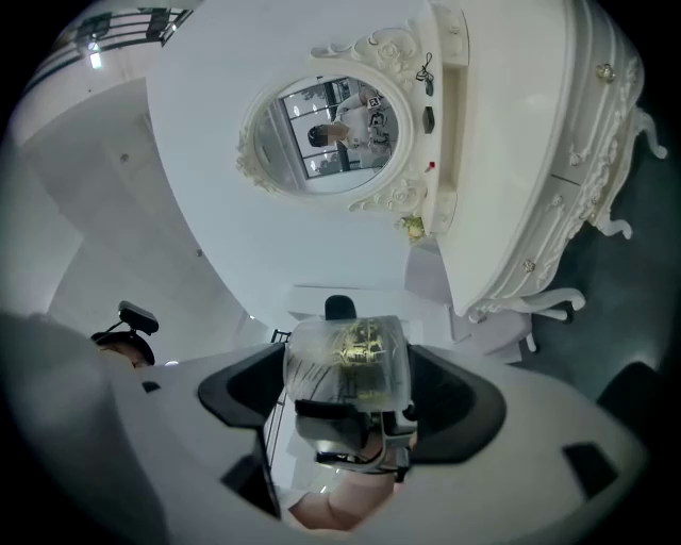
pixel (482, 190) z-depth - 304 millimeters.
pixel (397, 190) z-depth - 568 millimeters.
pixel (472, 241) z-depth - 384 millimeters.
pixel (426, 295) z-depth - 1062 millimeters.
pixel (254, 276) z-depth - 1411 millimeters.
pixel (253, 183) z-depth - 590 millimeters.
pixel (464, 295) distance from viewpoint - 436 millimeters.
